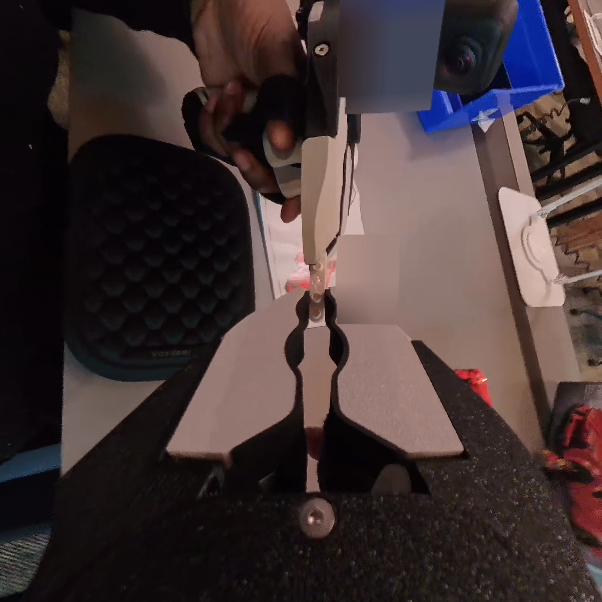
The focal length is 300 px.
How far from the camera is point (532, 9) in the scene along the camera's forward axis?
496 millimetres

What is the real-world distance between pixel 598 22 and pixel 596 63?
32.9 centimetres

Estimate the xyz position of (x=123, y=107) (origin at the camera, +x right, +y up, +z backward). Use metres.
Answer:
(-0.141, 0.155, -0.258)

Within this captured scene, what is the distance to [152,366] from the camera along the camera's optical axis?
208 mm

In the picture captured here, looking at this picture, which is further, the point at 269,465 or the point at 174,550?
the point at 269,465

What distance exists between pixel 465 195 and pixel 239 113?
1.412 feet

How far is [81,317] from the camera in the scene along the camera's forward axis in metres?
0.196

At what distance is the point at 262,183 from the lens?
18.5 centimetres

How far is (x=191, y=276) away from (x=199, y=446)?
18.5 centimetres

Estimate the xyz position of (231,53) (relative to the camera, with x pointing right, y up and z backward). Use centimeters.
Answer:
(-3.9, 14.2, -18.1)

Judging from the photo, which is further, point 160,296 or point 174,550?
point 160,296

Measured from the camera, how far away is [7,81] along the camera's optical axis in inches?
8.17

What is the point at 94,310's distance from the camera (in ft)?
0.656

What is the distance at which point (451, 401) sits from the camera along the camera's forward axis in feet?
0.232

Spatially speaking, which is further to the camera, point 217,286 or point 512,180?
point 512,180

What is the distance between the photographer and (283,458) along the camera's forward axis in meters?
0.076

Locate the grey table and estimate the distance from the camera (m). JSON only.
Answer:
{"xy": [409, 193], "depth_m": 0.408}

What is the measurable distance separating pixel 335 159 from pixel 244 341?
9.4 cm
